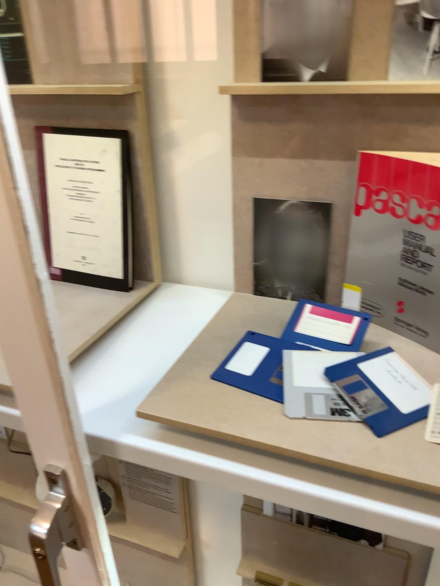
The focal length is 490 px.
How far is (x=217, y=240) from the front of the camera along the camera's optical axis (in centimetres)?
78

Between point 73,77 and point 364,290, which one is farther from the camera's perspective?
point 73,77

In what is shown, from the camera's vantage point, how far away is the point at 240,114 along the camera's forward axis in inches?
25.2

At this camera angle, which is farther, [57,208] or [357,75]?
[57,208]

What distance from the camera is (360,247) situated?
0.62 meters

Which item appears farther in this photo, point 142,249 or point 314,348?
point 142,249

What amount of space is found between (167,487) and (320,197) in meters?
0.73

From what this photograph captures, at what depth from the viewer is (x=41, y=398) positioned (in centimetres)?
46

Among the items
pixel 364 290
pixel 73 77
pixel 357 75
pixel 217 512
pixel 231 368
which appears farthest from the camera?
pixel 217 512

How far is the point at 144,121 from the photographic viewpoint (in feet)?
2.31

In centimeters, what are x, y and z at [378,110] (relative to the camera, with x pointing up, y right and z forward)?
(21, 19, 57)

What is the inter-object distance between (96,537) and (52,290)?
1.19ft

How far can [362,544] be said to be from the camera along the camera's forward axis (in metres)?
0.92

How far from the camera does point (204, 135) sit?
70cm

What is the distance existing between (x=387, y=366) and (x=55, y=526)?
0.39m

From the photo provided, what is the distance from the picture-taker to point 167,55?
66 centimetres

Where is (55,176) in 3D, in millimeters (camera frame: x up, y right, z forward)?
(169, -251, 747)

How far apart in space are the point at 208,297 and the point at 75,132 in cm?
31

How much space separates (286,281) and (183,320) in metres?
0.16

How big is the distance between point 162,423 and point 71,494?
0.12 m

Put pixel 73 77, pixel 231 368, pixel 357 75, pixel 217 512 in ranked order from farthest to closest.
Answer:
1. pixel 217 512
2. pixel 73 77
3. pixel 357 75
4. pixel 231 368

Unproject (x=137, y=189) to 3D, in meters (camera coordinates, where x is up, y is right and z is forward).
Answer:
(0.14, -0.12, 0.72)

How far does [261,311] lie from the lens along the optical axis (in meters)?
0.68
